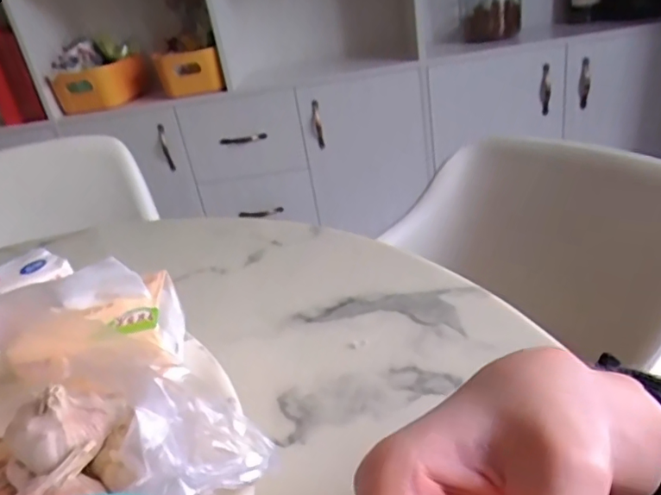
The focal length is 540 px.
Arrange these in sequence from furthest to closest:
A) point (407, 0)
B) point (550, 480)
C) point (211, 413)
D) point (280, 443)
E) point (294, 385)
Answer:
point (407, 0), point (294, 385), point (280, 443), point (211, 413), point (550, 480)

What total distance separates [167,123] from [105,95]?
7.67 inches

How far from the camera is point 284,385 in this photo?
49.9cm

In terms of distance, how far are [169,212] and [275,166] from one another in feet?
1.24

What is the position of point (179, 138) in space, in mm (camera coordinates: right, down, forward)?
(-457, -332, 1630)

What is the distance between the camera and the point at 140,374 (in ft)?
1.14

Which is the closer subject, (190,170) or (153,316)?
(153,316)

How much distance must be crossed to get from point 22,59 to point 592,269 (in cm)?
161.1

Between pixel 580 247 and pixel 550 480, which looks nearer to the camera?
pixel 550 480

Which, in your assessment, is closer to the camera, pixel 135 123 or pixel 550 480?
pixel 550 480

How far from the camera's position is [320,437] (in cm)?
43.7

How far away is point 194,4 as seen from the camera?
5.295ft

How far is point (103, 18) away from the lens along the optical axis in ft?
5.29

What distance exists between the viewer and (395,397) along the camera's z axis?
1.527 feet

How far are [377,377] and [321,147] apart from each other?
1217mm

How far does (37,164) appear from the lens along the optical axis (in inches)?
44.84

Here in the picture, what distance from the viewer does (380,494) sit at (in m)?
0.13

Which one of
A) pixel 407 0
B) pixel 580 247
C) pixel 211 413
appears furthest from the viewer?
pixel 407 0

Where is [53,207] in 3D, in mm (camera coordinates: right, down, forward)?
(-599, -87, 1162)

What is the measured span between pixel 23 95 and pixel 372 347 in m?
1.50

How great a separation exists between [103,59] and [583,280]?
144.4 cm

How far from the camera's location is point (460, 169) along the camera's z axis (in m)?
1.04

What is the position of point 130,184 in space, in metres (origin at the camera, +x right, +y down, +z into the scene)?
(-0.445, -0.141, 1.196)
